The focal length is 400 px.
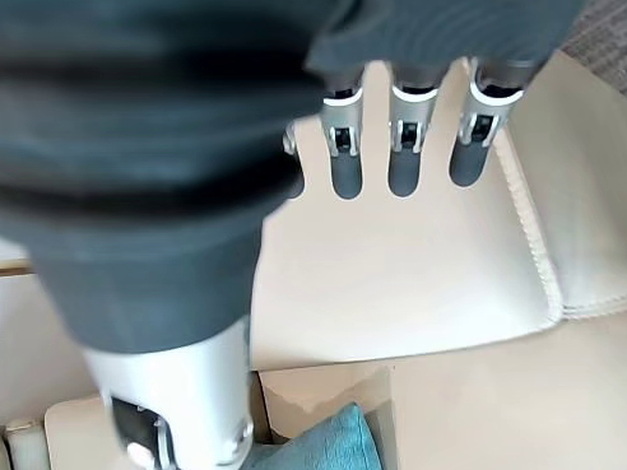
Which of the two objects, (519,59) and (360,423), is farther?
(360,423)

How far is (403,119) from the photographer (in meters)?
0.153

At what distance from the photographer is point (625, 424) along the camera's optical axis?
0.887ft

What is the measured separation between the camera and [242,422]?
0.074 metres

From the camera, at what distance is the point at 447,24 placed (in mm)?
69

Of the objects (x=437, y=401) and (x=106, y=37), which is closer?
(x=106, y=37)

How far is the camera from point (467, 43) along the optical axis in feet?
0.242

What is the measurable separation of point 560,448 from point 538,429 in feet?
0.061

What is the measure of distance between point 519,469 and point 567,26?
0.351 m

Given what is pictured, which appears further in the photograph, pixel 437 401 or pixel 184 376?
pixel 437 401

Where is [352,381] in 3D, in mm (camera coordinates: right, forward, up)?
(47, 462, -175)

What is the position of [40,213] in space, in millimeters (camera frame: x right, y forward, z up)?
(-32, 49, 2)

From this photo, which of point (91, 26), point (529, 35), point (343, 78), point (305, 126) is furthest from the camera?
point (305, 126)

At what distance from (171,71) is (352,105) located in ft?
0.346

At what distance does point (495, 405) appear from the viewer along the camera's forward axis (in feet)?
1.068

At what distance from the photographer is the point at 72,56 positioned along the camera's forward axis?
4.4 centimetres

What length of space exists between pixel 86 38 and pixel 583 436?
0.368 m

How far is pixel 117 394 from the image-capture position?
0.200 feet

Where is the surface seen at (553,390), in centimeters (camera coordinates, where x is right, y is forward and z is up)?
(18.5, 29.5, -12.0)

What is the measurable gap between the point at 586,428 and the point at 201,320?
337 mm

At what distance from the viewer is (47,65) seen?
0.044 m

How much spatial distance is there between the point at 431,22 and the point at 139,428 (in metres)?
0.080

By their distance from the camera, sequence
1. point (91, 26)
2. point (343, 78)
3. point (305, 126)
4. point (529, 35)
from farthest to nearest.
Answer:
point (305, 126), point (343, 78), point (529, 35), point (91, 26)
